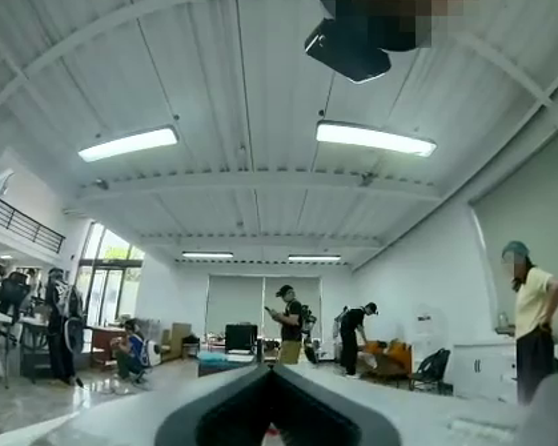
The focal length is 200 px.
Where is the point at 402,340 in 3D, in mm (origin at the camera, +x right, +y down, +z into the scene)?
(2332, 2041, 2984)

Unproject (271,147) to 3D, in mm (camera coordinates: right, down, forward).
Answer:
(-78, -811, 2134)

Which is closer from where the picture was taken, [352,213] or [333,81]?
[333,81]

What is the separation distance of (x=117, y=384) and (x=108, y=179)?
2912mm

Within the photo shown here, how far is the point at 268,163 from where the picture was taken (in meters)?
2.349

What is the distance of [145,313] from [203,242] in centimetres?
242.2

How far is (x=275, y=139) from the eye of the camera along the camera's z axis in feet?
6.712

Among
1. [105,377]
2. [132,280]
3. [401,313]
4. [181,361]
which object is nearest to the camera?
[105,377]

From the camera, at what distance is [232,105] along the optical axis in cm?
169.9

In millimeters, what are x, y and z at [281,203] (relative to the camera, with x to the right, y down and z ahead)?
(41, -297, 3004)

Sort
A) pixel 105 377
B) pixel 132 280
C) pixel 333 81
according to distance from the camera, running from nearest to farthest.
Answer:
pixel 333 81
pixel 105 377
pixel 132 280

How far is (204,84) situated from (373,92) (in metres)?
1.385

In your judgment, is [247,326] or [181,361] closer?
[247,326]

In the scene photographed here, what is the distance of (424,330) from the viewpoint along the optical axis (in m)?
2.571

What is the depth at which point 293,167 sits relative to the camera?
2.409 metres

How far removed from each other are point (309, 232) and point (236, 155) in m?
2.145

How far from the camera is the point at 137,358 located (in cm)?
219.2

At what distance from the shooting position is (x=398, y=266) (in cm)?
351.1

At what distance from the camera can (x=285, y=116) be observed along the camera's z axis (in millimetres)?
1814

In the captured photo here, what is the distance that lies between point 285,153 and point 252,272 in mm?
3184

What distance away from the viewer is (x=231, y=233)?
12.703ft

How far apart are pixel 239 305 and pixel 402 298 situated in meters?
3.431
